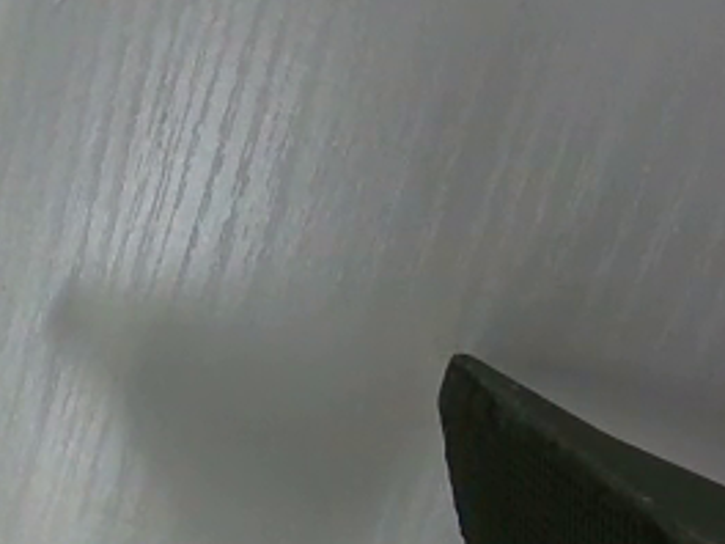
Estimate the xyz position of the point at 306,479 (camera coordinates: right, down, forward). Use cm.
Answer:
(-0.9, 3.2, 16.7)

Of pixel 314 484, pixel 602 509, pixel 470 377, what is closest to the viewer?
pixel 602 509

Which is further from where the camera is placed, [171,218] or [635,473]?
[171,218]

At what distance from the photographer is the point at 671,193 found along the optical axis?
0.153m

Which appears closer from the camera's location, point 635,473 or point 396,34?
point 635,473

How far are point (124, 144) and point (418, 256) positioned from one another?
4.9 centimetres

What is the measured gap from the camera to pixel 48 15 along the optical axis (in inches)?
6.59

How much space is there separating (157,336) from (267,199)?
2.8 cm

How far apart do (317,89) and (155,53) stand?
0.087 ft

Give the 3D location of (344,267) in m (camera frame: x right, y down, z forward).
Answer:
(-0.003, -0.001, 0.162)

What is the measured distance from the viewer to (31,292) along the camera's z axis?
173 millimetres

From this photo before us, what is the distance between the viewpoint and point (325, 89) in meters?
0.160

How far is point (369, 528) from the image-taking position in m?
0.166

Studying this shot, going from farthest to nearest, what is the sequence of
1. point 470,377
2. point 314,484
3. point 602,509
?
1. point 314,484
2. point 470,377
3. point 602,509

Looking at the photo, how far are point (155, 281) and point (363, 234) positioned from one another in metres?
0.034

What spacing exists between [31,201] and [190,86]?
3.4cm

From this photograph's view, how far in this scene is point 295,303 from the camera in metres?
0.164

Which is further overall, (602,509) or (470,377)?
(470,377)

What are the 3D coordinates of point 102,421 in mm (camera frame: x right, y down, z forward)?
(-42, 25, 173)

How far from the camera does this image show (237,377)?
167 mm

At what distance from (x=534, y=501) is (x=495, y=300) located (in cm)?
4.4

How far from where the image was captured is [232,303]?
16.6 centimetres

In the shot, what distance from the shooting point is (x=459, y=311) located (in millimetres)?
160
